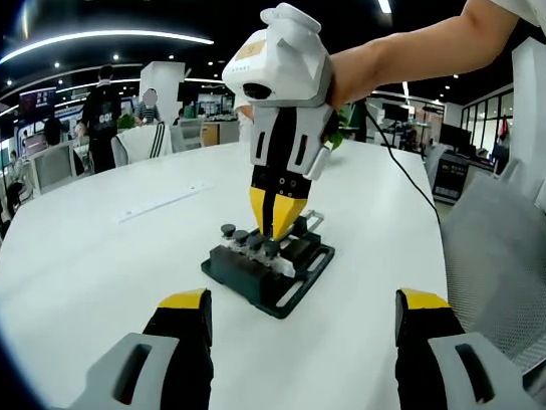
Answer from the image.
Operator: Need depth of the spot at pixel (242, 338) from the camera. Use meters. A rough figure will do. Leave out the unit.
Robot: 0.18
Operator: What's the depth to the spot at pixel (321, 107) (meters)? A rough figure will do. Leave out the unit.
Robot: 0.16
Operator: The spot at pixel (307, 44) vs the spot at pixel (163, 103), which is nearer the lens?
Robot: spot at pixel (307, 44)
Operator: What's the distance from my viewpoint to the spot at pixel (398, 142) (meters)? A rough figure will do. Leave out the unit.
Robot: 3.97
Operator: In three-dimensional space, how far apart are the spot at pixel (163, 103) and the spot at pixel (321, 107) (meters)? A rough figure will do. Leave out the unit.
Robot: 6.22
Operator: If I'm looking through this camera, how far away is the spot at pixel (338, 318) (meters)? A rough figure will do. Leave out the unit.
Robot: 0.20
